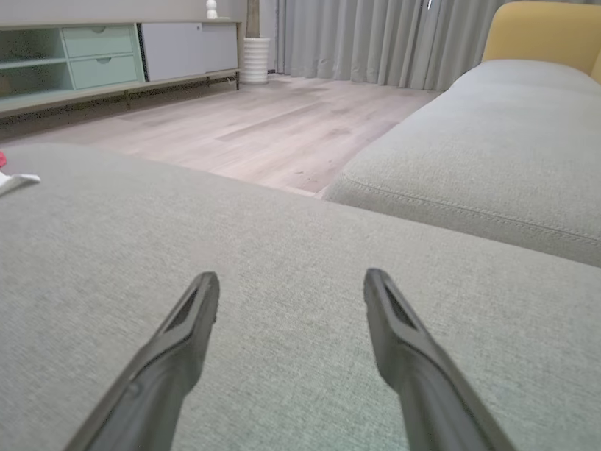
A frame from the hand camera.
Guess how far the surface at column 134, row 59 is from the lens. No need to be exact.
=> 2.1 m
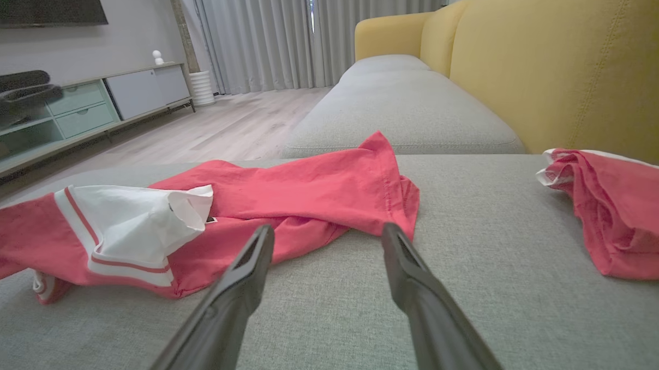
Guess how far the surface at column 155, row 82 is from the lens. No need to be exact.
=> 2.4 m
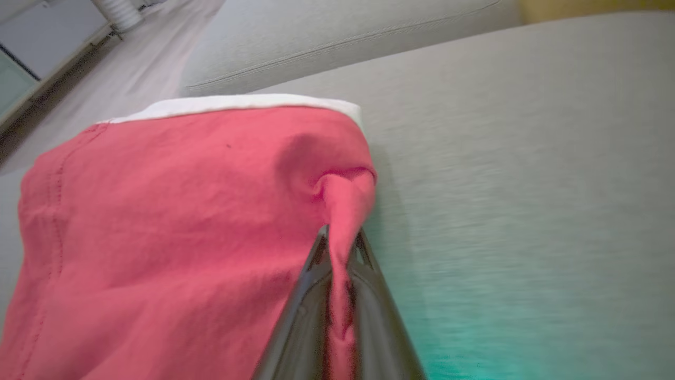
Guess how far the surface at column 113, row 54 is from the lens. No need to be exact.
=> 2.3 m
